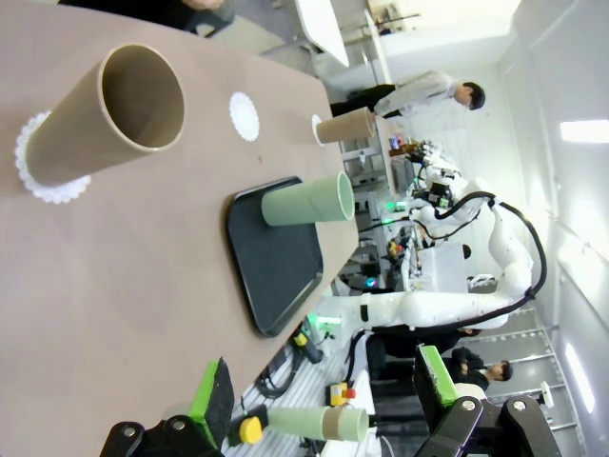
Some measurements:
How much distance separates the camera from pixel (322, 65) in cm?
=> It's 394.1 centimeters away.
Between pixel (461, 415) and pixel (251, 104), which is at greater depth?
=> Probably pixel (251, 104).
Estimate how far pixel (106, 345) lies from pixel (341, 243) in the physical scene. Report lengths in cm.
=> I get 81.2 centimeters.
